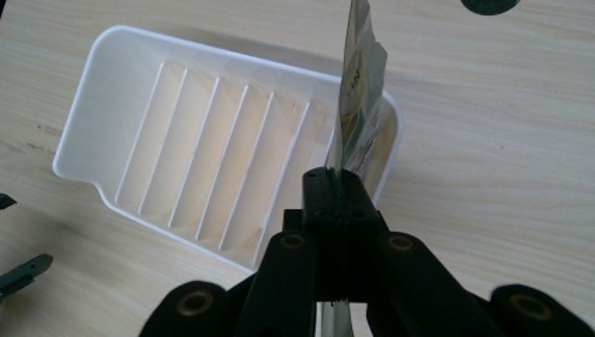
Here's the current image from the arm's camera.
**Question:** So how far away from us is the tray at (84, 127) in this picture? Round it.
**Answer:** The tray at (84, 127) sits about 24 centimetres away.

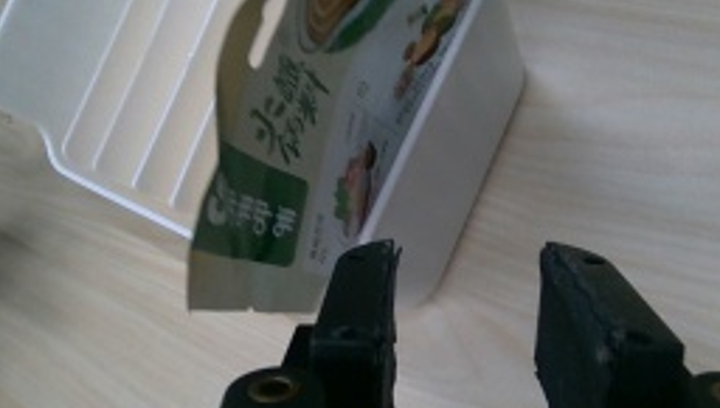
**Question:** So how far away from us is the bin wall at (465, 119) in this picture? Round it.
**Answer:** The bin wall at (465, 119) sits about 22 centimetres away.

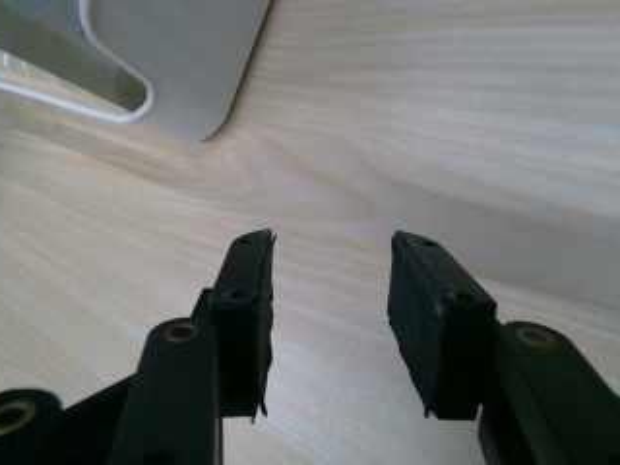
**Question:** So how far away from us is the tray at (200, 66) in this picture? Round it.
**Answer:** The tray at (200, 66) sits about 18 centimetres away.

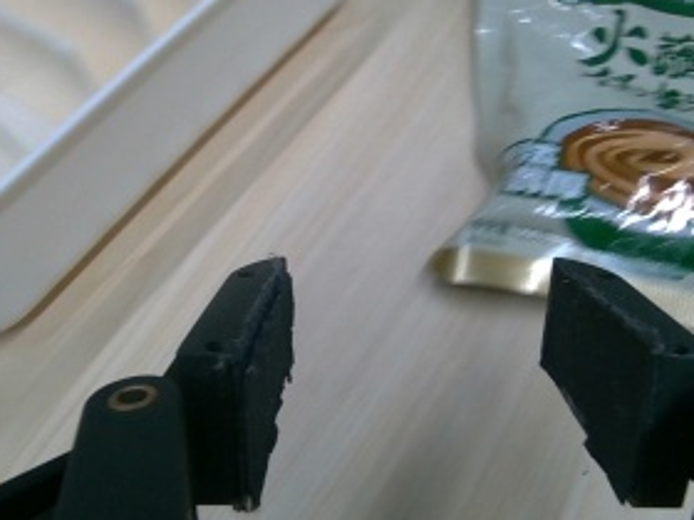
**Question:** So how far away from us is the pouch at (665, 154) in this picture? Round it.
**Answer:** The pouch at (665, 154) sits about 16 centimetres away.

